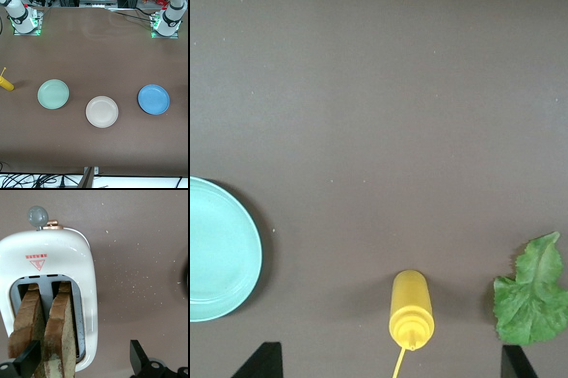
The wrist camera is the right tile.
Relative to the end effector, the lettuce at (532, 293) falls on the right.
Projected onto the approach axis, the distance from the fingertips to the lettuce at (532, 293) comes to 35 cm.
